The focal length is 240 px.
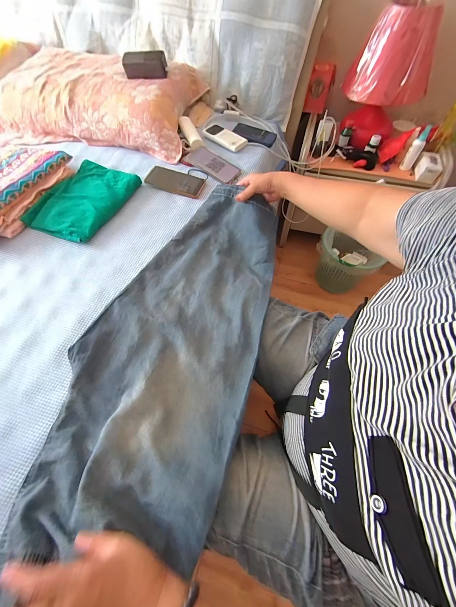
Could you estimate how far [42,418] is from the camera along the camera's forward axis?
16.40 inches

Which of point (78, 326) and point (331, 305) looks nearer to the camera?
point (78, 326)

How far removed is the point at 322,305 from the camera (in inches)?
42.71

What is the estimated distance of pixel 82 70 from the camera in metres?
0.805

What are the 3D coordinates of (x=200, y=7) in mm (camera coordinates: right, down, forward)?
(-89, -968, 797)

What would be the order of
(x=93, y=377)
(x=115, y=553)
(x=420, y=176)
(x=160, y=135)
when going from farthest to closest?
(x=420, y=176), (x=160, y=135), (x=93, y=377), (x=115, y=553)

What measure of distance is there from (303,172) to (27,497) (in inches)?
43.59

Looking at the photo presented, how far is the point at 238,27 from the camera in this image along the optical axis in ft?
2.534

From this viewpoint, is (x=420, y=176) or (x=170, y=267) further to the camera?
(x=420, y=176)

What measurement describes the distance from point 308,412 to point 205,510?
0.641 ft

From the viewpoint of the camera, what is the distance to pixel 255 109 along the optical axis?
88.8 cm

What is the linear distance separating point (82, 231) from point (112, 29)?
33.91 inches

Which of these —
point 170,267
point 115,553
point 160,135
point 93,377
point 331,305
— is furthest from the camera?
point 331,305

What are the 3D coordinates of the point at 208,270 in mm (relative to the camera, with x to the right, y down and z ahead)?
(-46, -76, 565)

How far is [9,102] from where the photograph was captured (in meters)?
0.795

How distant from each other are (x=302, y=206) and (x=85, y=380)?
0.544 metres

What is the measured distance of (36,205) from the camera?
2.089 feet

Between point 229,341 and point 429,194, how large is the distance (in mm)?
373

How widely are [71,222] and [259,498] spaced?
699mm

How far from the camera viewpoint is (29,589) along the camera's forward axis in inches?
9.10

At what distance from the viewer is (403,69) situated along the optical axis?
729 mm

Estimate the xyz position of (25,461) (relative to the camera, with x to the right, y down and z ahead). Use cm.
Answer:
(-31.7, 24.8, 38.2)

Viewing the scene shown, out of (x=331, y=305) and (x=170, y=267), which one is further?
(x=331, y=305)
